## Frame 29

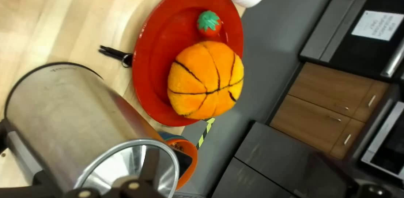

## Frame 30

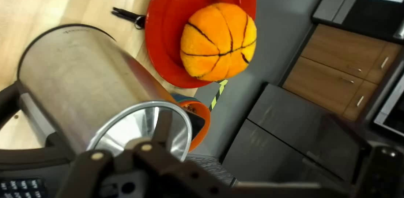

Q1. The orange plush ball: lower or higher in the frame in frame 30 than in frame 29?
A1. Higher.

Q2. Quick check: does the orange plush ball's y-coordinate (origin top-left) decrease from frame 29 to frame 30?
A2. Yes.

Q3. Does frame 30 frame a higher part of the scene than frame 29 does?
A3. No.

